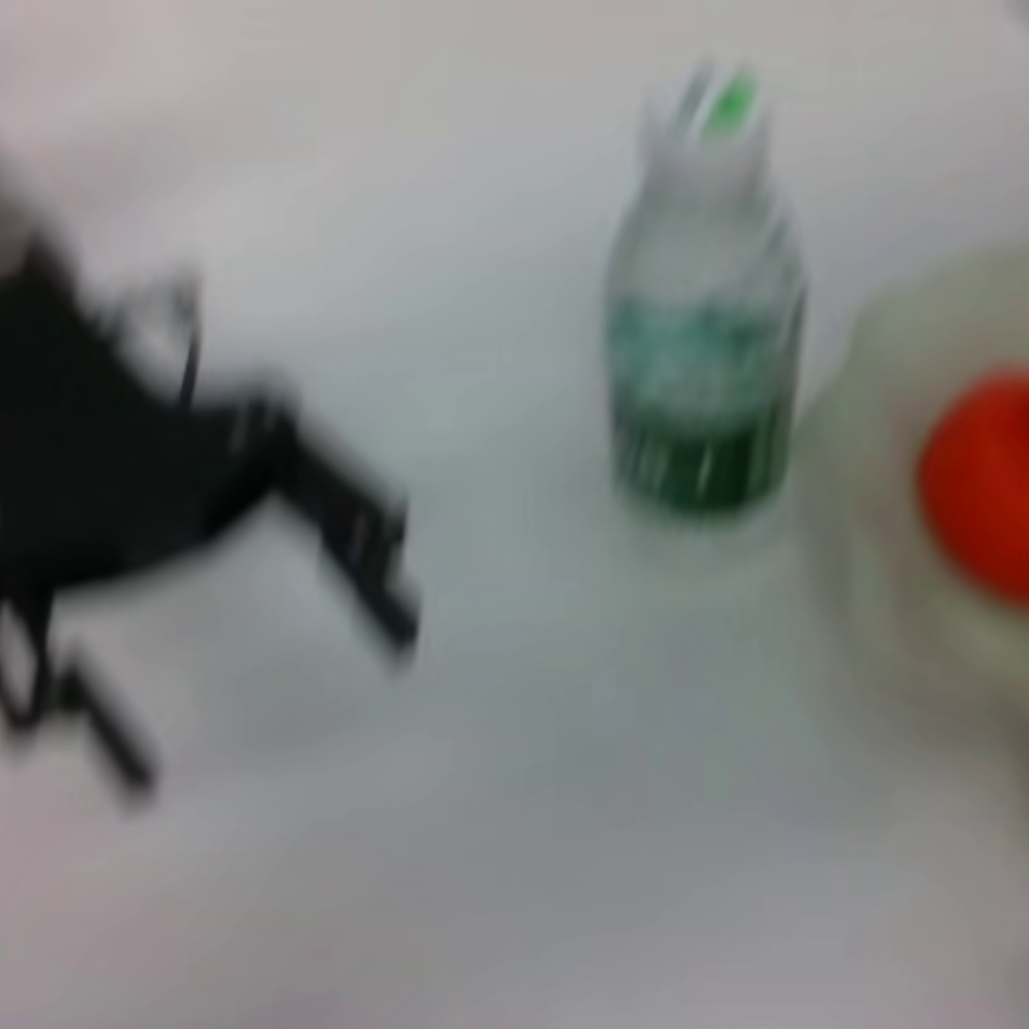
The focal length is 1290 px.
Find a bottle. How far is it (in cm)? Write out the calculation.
Pixel: (708, 279)
Endpoints: (607, 284), (802, 298)
Size in the image = sqrt((802 - 607)^2 + (298 - 284)^2) = 196 px
True size ≈ 5.6 cm
Depth = focal length * true size / size in the image = 1290 * 5.6 / 196 = 36.9 cm
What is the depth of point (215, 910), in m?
0.373
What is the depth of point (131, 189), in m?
0.553
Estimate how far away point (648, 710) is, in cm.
40.5
